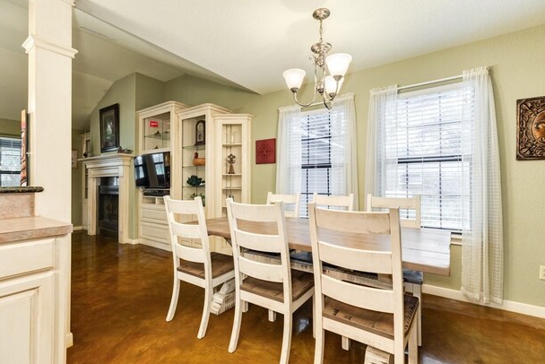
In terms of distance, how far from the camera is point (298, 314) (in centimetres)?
217

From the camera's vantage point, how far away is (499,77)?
228 centimetres

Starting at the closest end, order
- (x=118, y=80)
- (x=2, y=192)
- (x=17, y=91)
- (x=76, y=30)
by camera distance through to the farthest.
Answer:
1. (x=2, y=192)
2. (x=76, y=30)
3. (x=17, y=91)
4. (x=118, y=80)

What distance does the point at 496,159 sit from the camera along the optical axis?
7.30 ft

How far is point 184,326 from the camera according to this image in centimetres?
197

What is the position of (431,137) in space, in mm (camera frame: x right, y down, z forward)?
(1665, -466, 2611)

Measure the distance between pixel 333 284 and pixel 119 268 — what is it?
3.16 meters

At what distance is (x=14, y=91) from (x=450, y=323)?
21.3 ft

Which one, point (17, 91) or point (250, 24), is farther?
point (17, 91)

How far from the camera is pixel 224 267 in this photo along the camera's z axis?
2.02 m

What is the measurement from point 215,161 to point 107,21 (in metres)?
2.08

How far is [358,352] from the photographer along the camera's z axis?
166 centimetres

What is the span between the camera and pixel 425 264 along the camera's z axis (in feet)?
3.74

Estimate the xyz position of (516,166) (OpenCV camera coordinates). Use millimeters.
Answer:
(2169, -141, 2221)

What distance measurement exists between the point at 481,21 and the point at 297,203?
7.29ft

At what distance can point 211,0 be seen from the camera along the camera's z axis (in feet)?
6.21

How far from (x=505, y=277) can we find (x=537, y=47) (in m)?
2.03

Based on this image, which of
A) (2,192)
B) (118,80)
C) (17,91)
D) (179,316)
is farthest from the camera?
(118,80)

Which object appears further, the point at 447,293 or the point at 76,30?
the point at 76,30

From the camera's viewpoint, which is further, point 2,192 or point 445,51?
point 445,51

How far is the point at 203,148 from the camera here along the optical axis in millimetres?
4267

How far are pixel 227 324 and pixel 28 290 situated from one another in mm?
1364

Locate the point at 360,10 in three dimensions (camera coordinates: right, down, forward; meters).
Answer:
(0.70, -1.36, 1.97)
